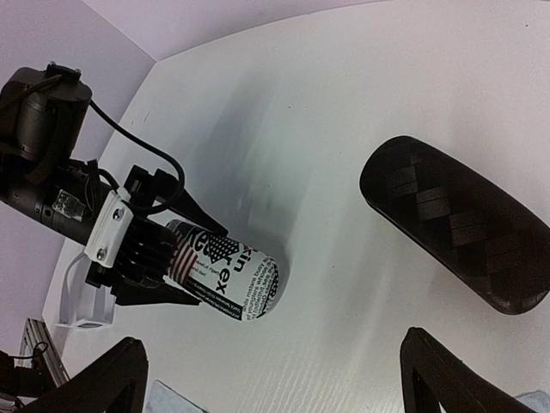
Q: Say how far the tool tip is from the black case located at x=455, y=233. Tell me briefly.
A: Looks like 13.6 centimeters.
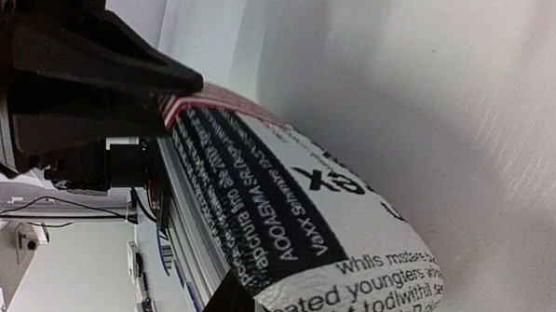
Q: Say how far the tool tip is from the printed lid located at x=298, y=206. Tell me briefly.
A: Looks like 4.0 centimeters.
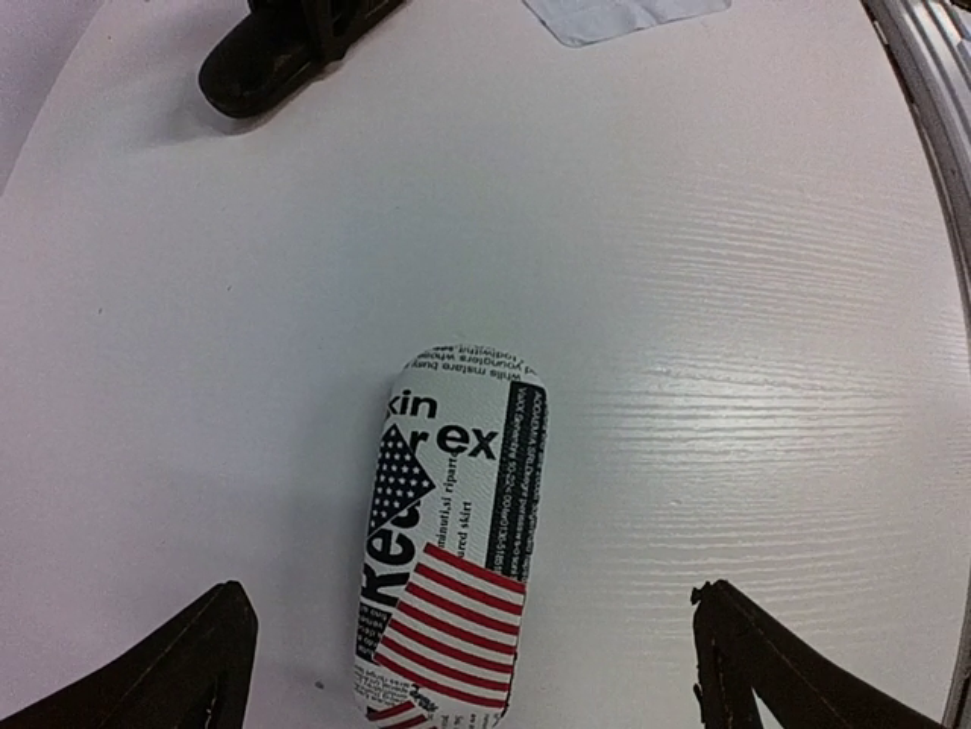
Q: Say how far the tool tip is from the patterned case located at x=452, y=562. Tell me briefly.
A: Looks like 8.0 centimeters.
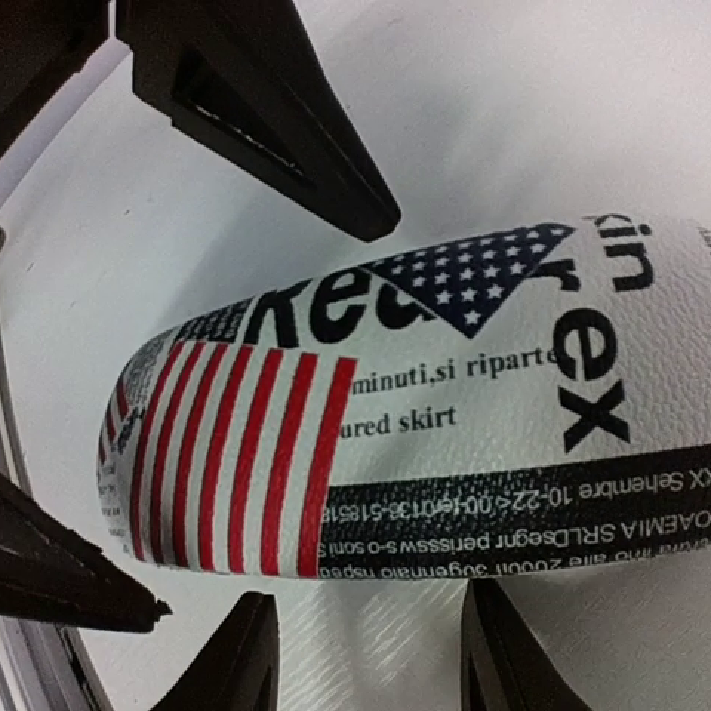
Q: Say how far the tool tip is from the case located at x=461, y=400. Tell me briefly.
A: Looks like 5.1 centimeters.
